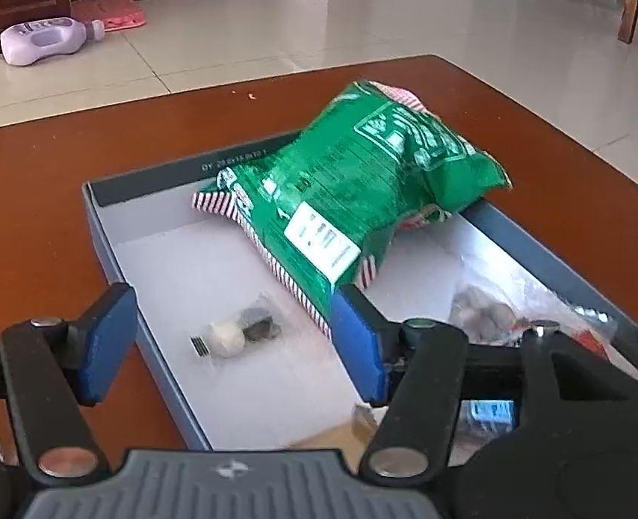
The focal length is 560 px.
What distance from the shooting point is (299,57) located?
1561 mm

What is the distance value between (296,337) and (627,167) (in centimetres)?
136.0

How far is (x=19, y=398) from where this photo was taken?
7.2cm

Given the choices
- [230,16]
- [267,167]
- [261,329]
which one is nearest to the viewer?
[261,329]

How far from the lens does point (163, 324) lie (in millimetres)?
230

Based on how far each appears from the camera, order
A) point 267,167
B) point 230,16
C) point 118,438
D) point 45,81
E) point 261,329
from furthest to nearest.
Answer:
point 230,16
point 45,81
point 267,167
point 261,329
point 118,438

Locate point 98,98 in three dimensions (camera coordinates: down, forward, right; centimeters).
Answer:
(-39.6, 126.7, -54.9)

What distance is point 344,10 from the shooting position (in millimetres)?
1956

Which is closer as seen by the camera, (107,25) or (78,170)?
(78,170)

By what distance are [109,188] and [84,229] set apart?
0.04 m

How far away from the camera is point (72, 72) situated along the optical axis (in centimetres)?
136.6

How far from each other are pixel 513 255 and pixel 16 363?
22.5 cm

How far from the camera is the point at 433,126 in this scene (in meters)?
0.24

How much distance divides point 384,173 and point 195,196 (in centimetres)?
9.8

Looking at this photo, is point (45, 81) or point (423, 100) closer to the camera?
point (423, 100)

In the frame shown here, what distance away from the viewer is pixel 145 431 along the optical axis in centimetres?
19.6

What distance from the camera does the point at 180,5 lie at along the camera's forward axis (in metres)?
1.86

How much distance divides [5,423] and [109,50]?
156.0 centimetres

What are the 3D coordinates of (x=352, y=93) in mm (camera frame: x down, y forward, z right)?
(-80, 261, 18)

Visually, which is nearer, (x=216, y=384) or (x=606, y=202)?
(x=216, y=384)

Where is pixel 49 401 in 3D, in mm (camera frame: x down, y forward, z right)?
(22, 73, -39)

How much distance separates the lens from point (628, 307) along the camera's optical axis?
0.27 m

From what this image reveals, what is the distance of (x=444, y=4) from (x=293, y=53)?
991mm
